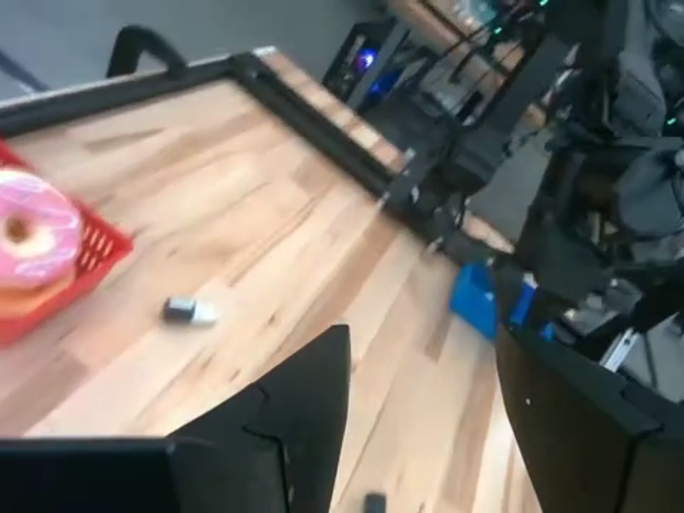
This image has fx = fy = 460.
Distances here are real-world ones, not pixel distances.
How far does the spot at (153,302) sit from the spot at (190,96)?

35.6 centimetres

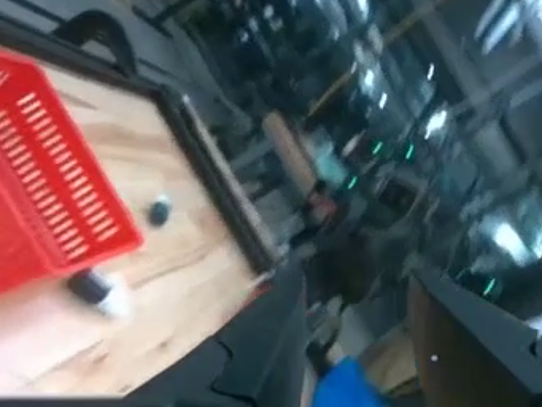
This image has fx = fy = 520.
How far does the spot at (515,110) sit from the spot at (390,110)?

102.1 centimetres

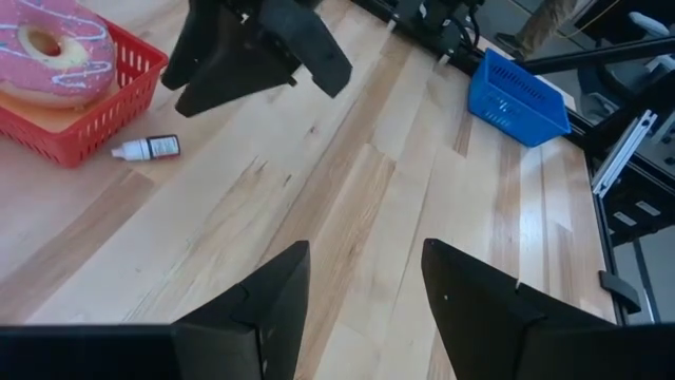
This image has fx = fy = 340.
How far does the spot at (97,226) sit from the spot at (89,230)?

0.6 centimetres

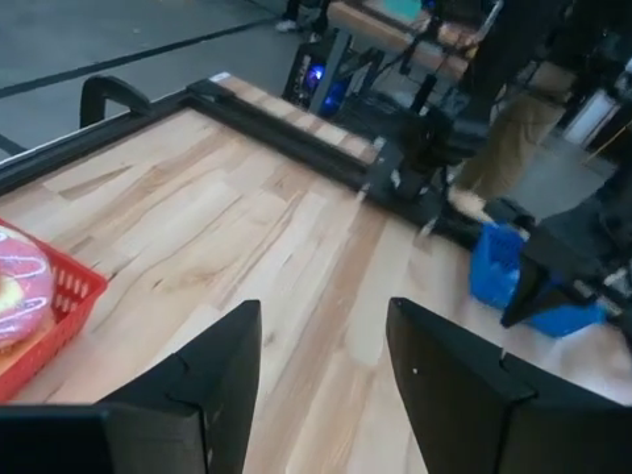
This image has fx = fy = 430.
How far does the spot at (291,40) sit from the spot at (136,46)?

186.7 centimetres

